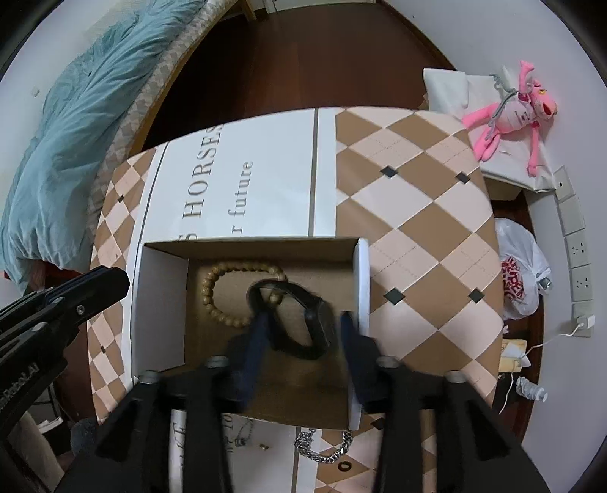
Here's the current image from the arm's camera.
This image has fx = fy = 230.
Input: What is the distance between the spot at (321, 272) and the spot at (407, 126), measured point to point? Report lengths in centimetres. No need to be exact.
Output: 19 centimeters
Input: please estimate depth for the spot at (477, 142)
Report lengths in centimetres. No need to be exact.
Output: 42 centimeters
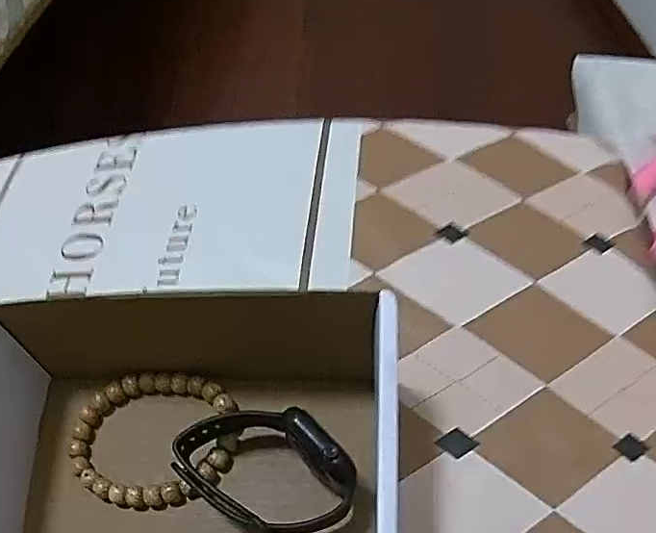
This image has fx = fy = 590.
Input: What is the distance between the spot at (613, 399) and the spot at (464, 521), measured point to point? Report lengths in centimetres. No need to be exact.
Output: 9 centimeters
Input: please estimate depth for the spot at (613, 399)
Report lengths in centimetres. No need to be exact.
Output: 25 centimeters
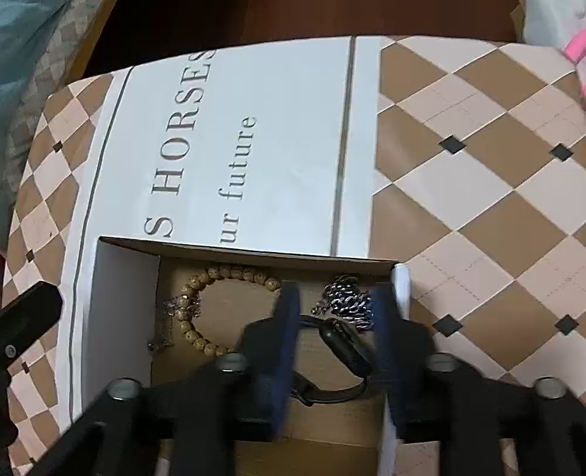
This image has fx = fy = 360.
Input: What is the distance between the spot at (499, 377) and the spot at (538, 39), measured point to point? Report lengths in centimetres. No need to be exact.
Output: 63 centimeters
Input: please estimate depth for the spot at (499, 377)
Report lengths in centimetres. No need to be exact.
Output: 19 centimeters
